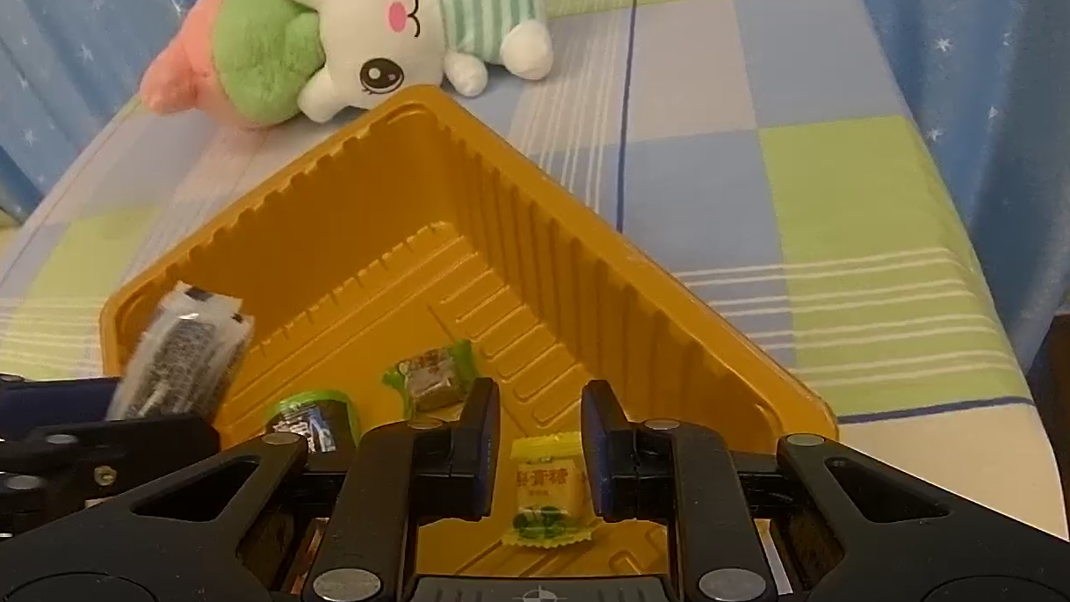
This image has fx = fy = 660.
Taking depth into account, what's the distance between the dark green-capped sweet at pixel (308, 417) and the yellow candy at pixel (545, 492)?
11.0 centimetres

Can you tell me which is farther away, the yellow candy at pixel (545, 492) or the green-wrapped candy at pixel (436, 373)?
the green-wrapped candy

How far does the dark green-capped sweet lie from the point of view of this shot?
25.9 centimetres

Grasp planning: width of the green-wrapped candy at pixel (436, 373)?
2.5 centimetres

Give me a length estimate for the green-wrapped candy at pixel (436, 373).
3.6 centimetres

